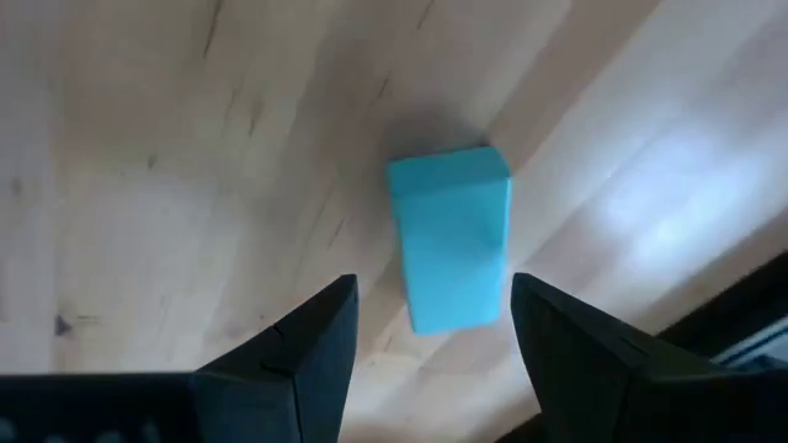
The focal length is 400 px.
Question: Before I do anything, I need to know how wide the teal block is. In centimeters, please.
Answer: 2.9

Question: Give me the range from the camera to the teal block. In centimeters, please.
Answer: 10.5

